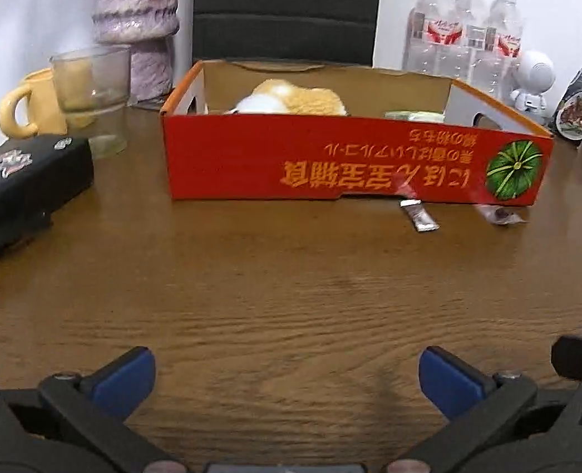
Out of the spot at (287, 150) and the spot at (41, 19), closest to the camera is the spot at (287, 150).
From the lens, the spot at (1, 78) is about 0.62 m away.
The spot at (553, 206) lies at a distance from the spot at (205, 351) of about 0.36 m.
Between the spot at (553, 206) and the spot at (541, 40), the one that lies farther from the camera is the spot at (541, 40).
The distance from the camera to the spot at (30, 222) exceeds that to the spot at (205, 351) by 0.06 m.
